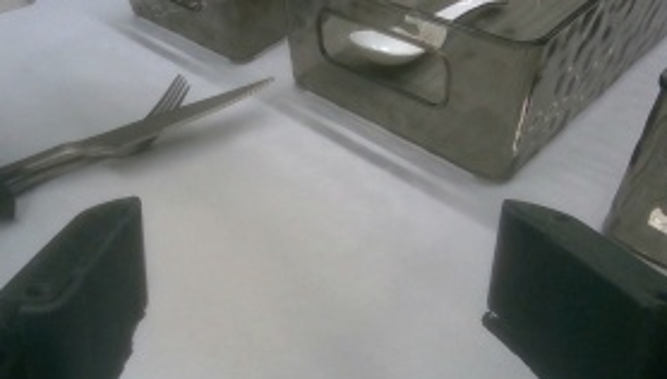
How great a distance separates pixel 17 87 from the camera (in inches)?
14.06

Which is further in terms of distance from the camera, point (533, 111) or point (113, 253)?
point (533, 111)

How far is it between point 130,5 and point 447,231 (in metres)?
0.33

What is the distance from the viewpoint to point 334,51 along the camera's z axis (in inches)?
11.80

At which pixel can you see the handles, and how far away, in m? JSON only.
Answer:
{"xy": [63, 159], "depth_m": 0.292}

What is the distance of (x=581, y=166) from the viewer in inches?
10.63

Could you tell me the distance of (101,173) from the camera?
0.29 metres

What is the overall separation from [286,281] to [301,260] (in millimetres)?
13

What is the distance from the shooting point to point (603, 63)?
28.0 centimetres

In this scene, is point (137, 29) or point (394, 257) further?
point (137, 29)

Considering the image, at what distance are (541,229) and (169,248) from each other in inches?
7.55

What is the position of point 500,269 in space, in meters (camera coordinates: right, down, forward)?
(0.031, 0.015, 0.102)

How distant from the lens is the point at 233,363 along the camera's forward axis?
7.90 inches

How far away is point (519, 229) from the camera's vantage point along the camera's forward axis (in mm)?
96

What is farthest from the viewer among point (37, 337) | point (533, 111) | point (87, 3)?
point (87, 3)

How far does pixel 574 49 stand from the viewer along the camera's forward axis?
0.24 m

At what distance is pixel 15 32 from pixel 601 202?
0.45 meters

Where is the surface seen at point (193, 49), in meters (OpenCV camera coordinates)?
(-0.105, -0.105, 0.380)
